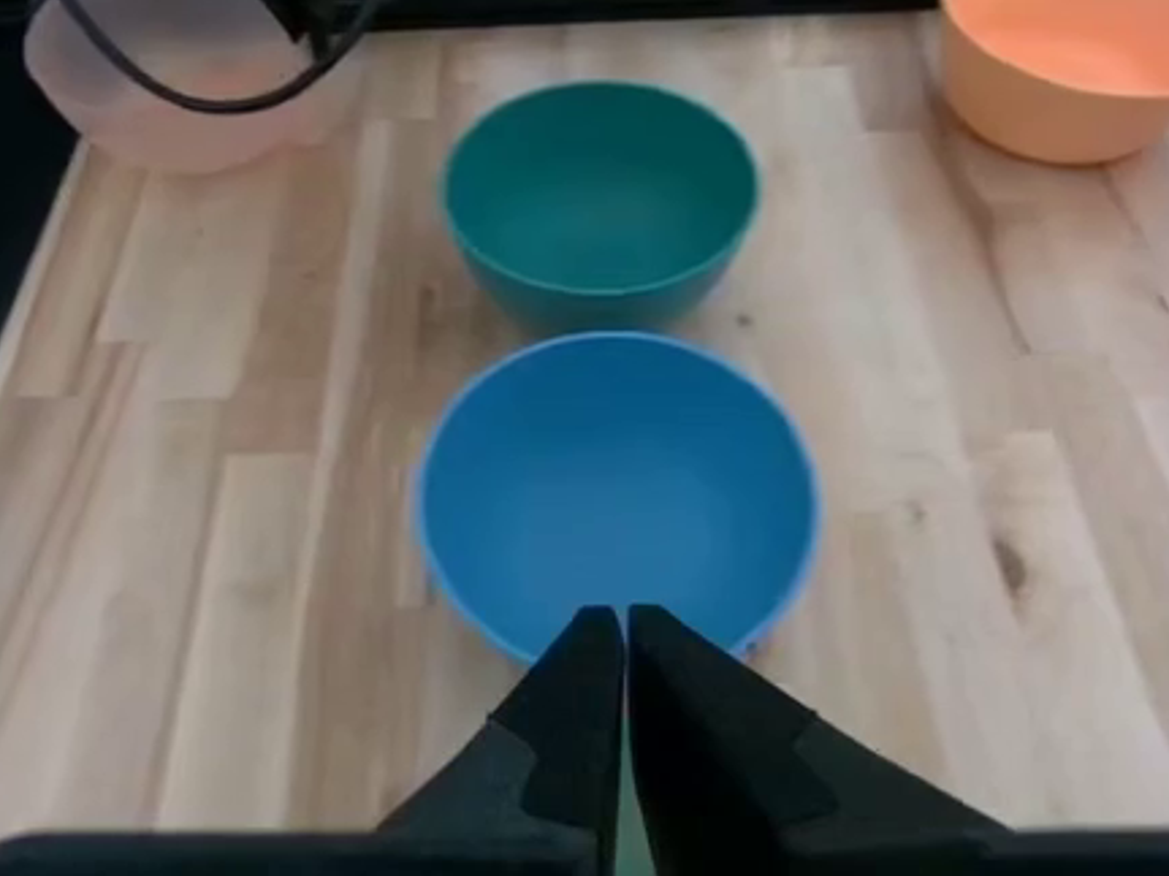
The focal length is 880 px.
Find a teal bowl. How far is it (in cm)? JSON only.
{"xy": [598, 177], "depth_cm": 47.6}
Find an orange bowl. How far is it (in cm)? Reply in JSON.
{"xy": [1121, 69], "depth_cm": 53.9}
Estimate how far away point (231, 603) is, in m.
0.390
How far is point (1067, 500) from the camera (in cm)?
40.0
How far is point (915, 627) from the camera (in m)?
0.372
